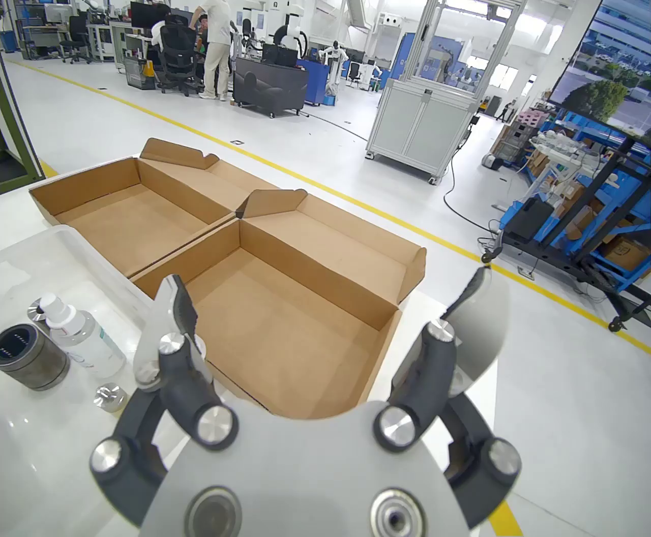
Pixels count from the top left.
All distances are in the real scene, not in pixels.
distance from the point at (574, 411) to the point at (490, 336) is roughly 58.7 inches
In terms of distance to the camera, between the point at (574, 411) and the point at (435, 170) the larger belongs to the point at (435, 170).
From the viewpoint of this photo, the point at (507, 349) is 44.5 inches away.
The scene depth at the point at (184, 414) is 2.5 inches.
From the viewpoint of this photo, the point at (246, 489) is 1.8 inches away.
